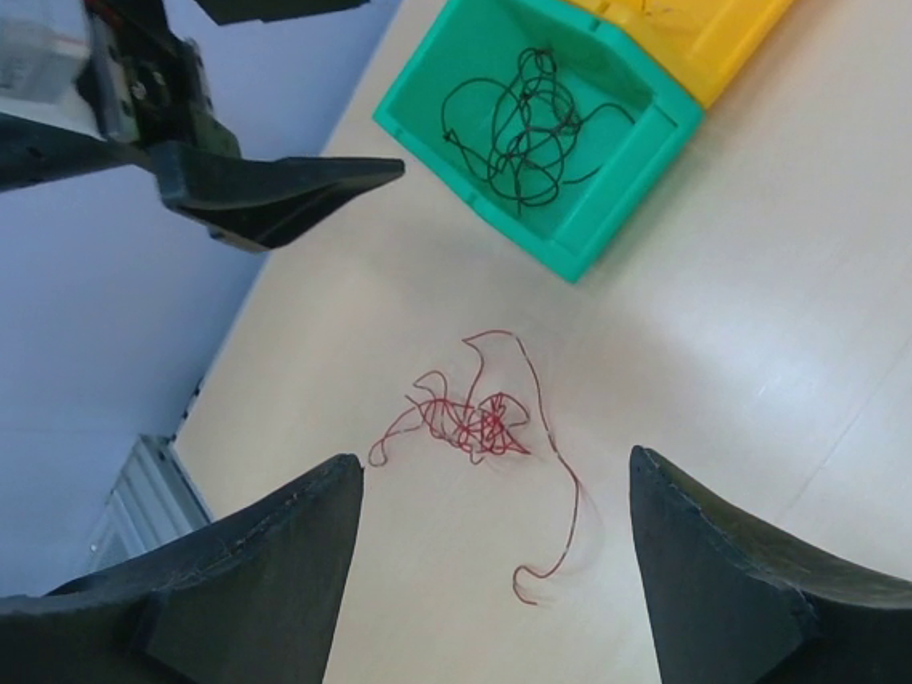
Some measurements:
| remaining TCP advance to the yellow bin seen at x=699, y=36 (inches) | 10.7 |
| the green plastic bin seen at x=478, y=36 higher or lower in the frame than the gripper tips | higher |
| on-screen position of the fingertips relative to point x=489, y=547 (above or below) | above |
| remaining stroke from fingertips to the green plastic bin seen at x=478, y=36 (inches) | 14.3 |
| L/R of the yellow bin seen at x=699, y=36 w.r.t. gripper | right |
